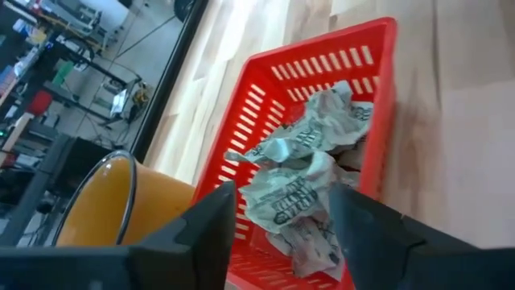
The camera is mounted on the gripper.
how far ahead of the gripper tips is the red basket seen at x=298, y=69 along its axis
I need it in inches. Approximately 4.1in
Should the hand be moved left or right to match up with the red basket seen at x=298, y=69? Right
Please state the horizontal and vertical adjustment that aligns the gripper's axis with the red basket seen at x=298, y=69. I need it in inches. 0.7in to the right, 1.7in up
